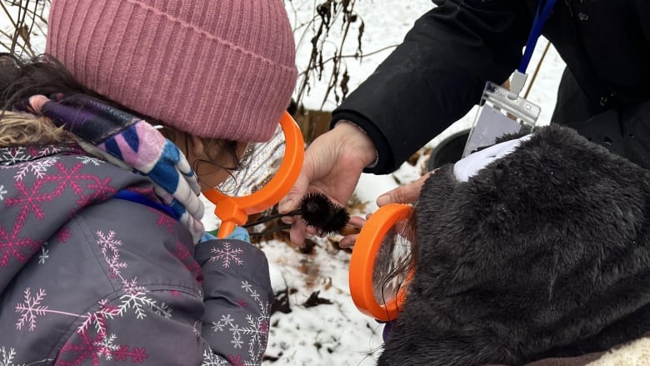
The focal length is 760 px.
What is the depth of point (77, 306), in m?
0.603
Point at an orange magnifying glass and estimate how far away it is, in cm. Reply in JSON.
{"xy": [265, 172], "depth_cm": 91.4}
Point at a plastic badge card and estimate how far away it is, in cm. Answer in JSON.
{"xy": [500, 117], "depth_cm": 93.1}
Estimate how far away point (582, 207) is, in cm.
58.1
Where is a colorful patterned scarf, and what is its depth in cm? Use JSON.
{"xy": [127, 149], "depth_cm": 65.6}
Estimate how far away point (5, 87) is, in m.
0.697
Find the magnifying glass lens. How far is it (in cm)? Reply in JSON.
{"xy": [392, 262], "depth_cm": 74.2}
